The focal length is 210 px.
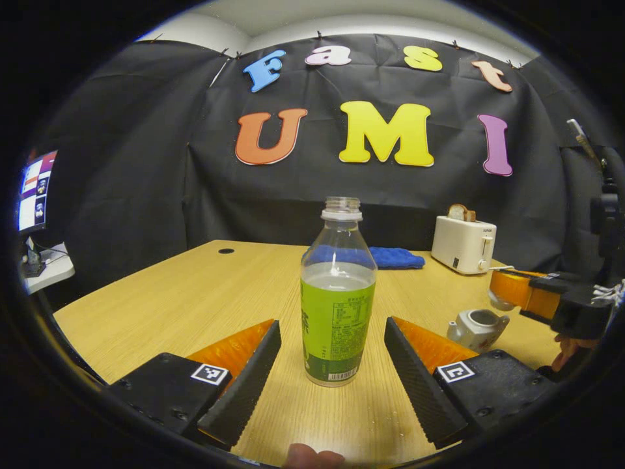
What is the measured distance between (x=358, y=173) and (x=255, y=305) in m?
0.525

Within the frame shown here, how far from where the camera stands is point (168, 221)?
0.697 metres

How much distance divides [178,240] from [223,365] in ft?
2.729

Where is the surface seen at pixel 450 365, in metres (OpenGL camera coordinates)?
(0.059, -0.066, -0.058)

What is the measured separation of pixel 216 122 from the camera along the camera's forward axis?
0.708m

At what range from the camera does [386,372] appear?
0.521 ft

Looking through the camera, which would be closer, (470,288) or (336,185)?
(470,288)

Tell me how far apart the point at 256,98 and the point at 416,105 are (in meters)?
0.636

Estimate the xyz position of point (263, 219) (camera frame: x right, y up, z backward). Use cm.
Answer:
(-17.3, 6.1, -71.5)

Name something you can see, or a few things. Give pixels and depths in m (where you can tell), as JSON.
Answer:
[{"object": "water bottle", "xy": [337, 297]}, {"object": "white teapot", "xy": [478, 327]}, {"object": "bench", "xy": [193, 306], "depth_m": 0.277}]

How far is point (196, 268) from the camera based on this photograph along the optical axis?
0.445 m

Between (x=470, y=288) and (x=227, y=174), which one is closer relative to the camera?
(x=470, y=288)

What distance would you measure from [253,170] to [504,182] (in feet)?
3.176

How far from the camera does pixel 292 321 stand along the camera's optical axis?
10.33 inches

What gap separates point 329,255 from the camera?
13.2 centimetres

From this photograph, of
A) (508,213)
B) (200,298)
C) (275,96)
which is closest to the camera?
(200,298)

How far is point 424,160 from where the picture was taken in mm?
577

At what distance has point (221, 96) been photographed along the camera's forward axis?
2.295 feet
